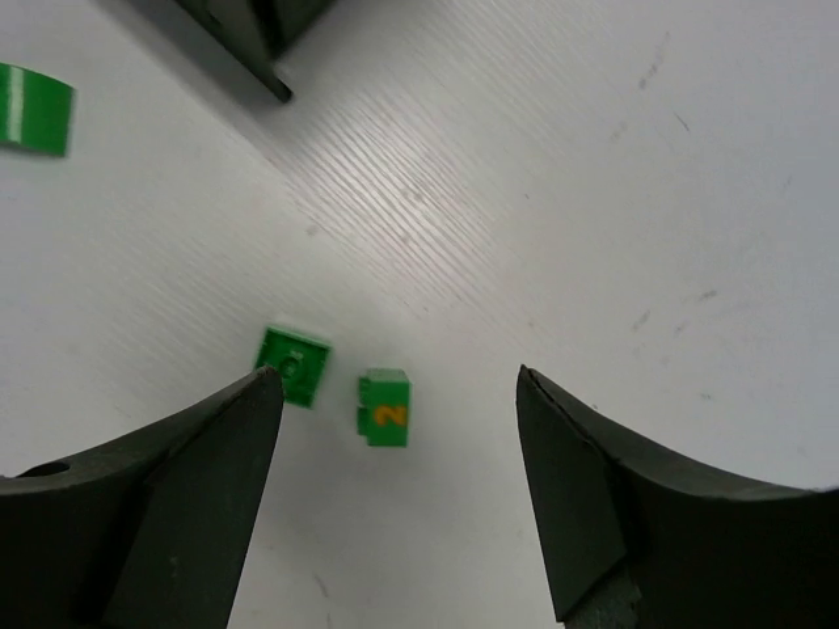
(1) are the fingers sitting to the left of the green lego at column 383, row 387? Yes or no?
Solution: no
(2) From the small green studded plastic brick at column 298, row 354, is the gripper toward the left or right edge of the image?
Solution: right
